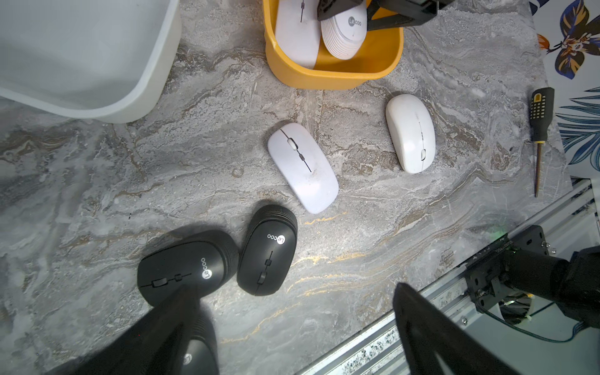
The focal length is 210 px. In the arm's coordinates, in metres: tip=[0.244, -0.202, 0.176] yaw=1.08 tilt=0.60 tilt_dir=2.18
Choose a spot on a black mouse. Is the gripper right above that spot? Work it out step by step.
Black mouse: at (269, 249)
Going straight down, the gripper lands at: (259, 236)
Offset right in the picture ≈ 0.012 m
Offset up in the picture ≈ -0.013 m
Picture right, in the arm's axes = (cos(yaw), sin(yaw)) = (cos(1.08), sin(1.08)) = (0.471, 0.882)
Picture up, in the arm's axes = (-sin(yaw), cos(yaw)) = (-0.882, 0.471)
Move = offset right × picture right + offset up × picture up = 0.012 × (0.471, 0.882) + (-0.013) × (-0.882, 0.471) = (0.017, 0.004) m
New position = tip + move = (0.244, -0.202) + (0.017, 0.004) = (0.261, -0.198) m
Distance to move = √(0.017² + 0.004²) = 0.017 m
Lined up (within 0.02 m)? 0.017 < 0.02, so yes
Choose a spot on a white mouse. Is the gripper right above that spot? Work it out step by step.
White mouse: at (297, 154)
Going straight down, the gripper lands at: (259, 236)
Offset right in the picture ≈ 0.044 m
Offset up in the picture ≈ 0.087 m
Picture right, in the arm's axes = (cos(yaw), sin(yaw)) = (cos(1.08), sin(1.08)) = (0.471, 0.882)
Picture up, in the arm's axes = (-sin(yaw), cos(yaw)) = (-0.882, 0.471)
Move = offset right × picture right + offset up × picture up = 0.044 × (0.471, 0.882) + 0.087 × (-0.882, 0.471) = (-0.056, 0.080) m
New position = tip + move = (0.244, -0.202) + (-0.056, 0.080) = (0.188, -0.122) m
Distance to move = √((-0.056)² + 0.080²) = 0.098 m
Lined up (within 0.02 m)? 0.098 ≥ 0.02, so no
